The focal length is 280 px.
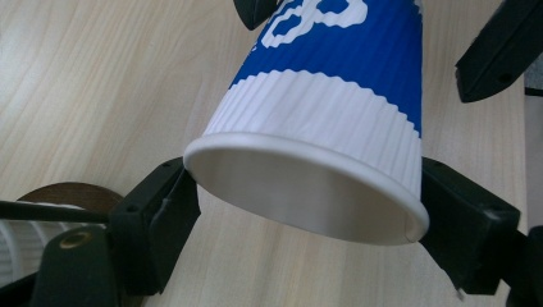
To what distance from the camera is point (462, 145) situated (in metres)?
0.19

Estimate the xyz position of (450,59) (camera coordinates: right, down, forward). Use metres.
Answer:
(0.135, -0.071, 0.209)

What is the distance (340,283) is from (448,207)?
120 mm

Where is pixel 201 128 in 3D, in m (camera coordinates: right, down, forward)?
(-0.050, -0.018, 0.198)

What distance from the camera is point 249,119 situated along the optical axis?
2.30 inches

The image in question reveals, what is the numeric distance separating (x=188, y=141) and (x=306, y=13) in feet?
0.47

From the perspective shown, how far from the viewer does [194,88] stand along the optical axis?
20.7 cm

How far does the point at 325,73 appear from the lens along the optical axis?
0.06m

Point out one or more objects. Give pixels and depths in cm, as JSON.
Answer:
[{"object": "cup", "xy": [333, 96], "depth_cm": 5.8}]

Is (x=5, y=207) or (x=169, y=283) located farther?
(x=169, y=283)

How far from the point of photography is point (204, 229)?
0.585ft

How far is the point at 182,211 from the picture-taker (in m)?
0.09

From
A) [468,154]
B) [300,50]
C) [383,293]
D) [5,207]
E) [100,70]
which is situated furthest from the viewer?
[100,70]

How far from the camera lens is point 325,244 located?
17.3cm

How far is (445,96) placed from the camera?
20.0 centimetres

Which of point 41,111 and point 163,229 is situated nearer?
point 163,229

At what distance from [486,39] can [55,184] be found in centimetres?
23.2

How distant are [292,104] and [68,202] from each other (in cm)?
17.8
